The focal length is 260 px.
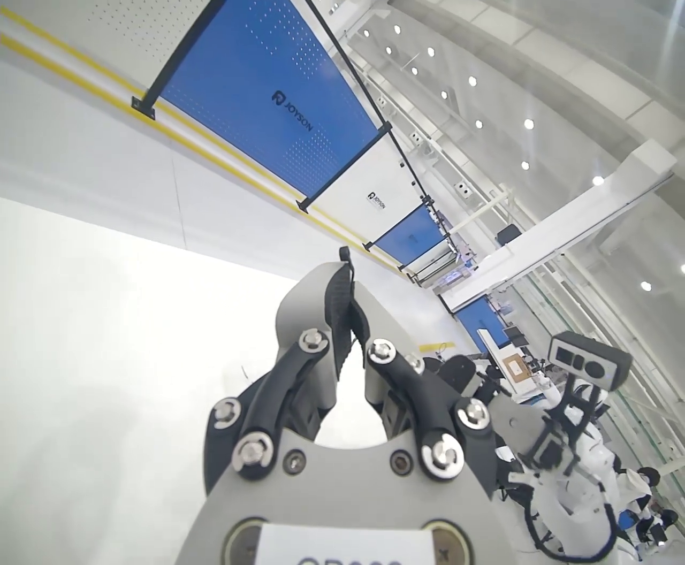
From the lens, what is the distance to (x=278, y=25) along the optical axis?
55.02 inches

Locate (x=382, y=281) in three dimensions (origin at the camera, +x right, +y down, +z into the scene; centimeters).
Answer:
(48.8, -1.3, 365.1)

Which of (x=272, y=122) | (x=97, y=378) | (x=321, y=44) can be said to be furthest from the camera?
(x=272, y=122)

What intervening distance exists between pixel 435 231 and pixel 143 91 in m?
3.675

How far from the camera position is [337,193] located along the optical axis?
9.236 feet

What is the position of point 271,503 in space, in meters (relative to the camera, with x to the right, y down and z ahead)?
(-0.016, 0.045, 0.050)

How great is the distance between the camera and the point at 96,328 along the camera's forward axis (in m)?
0.228

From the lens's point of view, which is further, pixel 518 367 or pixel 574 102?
pixel 574 102

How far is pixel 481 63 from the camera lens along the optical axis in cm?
421.2

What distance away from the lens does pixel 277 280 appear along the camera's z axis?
51.7cm

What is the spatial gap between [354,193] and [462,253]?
3.223m

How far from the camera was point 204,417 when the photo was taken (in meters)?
0.262

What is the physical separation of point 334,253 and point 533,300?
4.742 m

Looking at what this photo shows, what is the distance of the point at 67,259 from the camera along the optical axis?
23.8cm

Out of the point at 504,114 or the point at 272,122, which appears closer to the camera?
the point at 272,122

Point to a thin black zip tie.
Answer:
[347, 256]

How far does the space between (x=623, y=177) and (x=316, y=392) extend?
18.297 feet

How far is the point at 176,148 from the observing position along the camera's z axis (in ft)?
5.054
